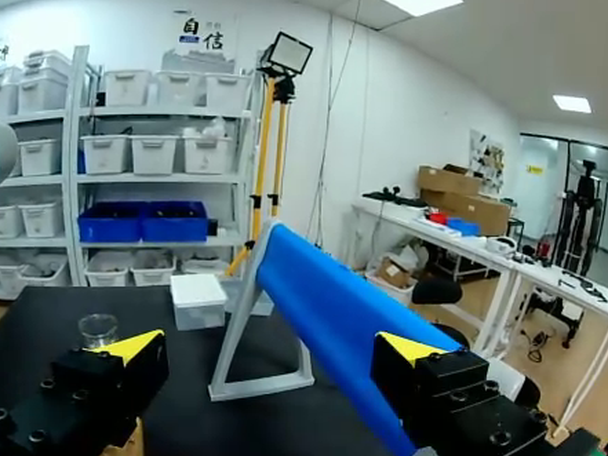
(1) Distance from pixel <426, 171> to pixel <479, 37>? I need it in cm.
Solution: 166.3 centimetres
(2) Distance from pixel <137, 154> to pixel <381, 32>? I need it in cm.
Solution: 277.0 centimetres
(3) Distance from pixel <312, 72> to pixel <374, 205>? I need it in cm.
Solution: 131.9 centimetres
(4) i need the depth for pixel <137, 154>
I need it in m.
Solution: 1.428 metres
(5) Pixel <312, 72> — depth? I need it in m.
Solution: 2.377 metres
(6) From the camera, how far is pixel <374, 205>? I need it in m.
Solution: 2.337 metres
